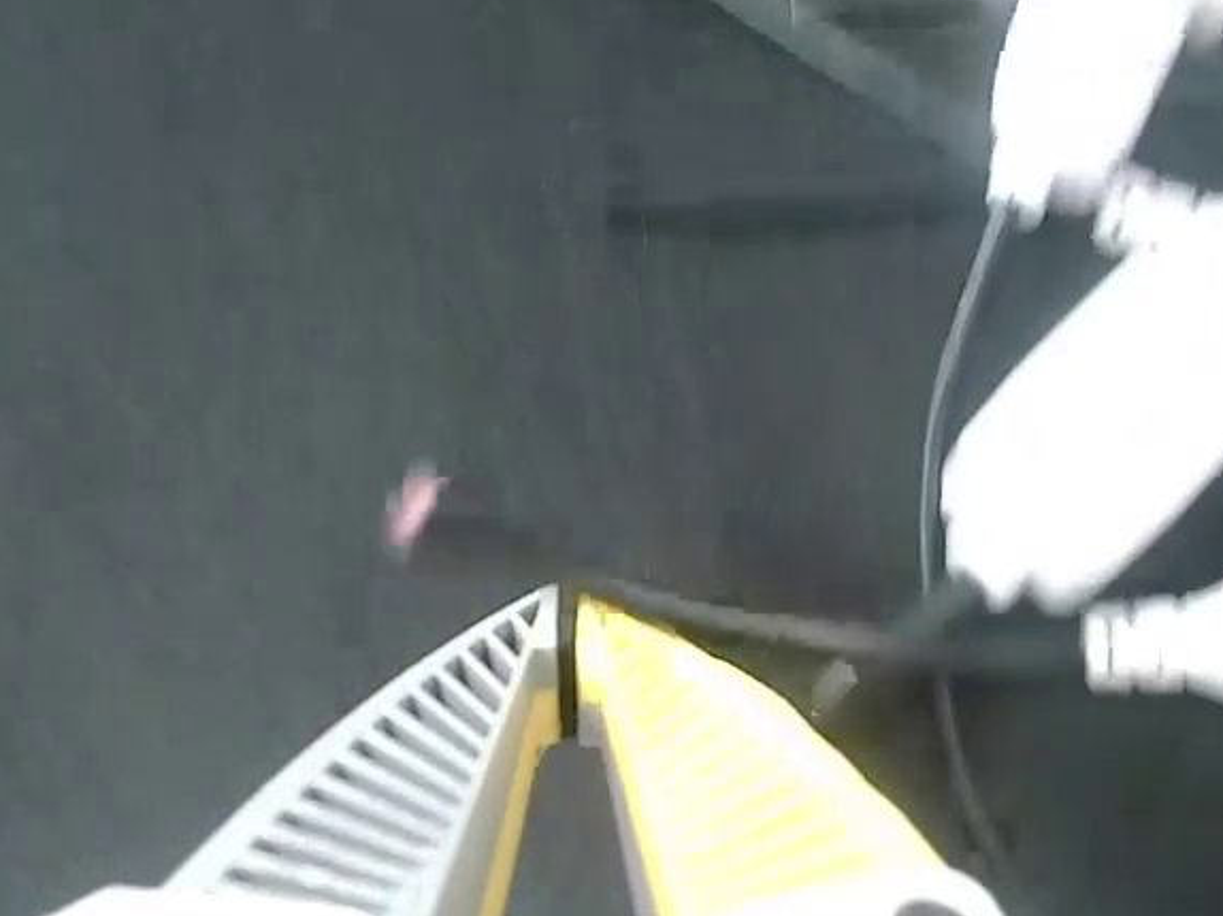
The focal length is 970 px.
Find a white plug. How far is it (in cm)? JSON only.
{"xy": [1121, 414], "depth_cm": 15.8}
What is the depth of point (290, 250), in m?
0.21
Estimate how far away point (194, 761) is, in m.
0.17
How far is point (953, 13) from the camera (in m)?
0.21
